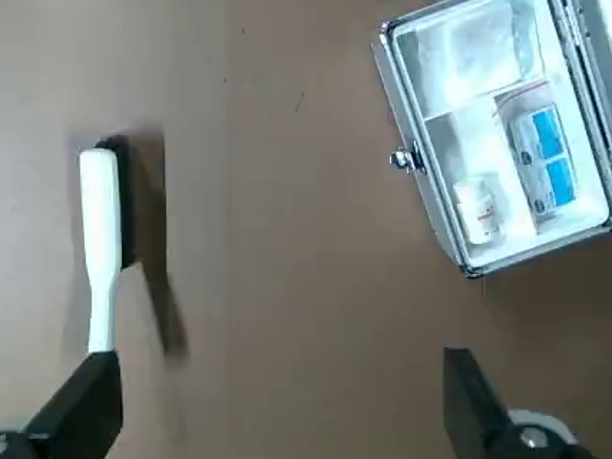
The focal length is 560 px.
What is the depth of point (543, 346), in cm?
64.7
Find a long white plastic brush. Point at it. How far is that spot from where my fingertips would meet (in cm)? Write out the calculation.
Where the fingertips would meet: at (286, 354), depth ≈ 15.6 cm
Long white plastic brush: at (101, 194), depth ≈ 58.2 cm
Ahead = object depth - fingertip depth = 58.2 - 15.6 = 42.6 cm
Right of the fingertips ≈ -21.9 cm
Down from the fingertips ≈ -1.9 cm
Total distance = sqrt(ahead^2 + right^2 + down^2) = sqrt(42.6^2 + (-21.9)^2 + (-1.9)^2) = 47.9 cm
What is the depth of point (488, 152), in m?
0.527
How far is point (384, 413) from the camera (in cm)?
65.7
